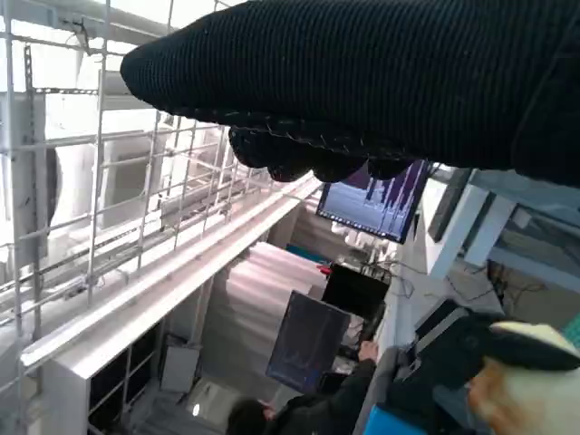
What's the distance to the spot at pixel x=333, y=78 from the camera position?
6.0 cm
How far is the spot at pixel x=333, y=78 located from the spot at pixel x=560, y=117?
3.2 cm
please estimate depth for the spot at pixel x=383, y=33
5.7 cm
Give an estimate of the distance between the spot at pixel x=281, y=63 and the spot at pixel x=553, y=73.
4.0 cm
Estimate depth: the spot at pixel x=560, y=117.
4.7 cm
Next, the distance between the spot at pixel x=383, y=33 and the spot at pixel x=438, y=103.
1.4 cm
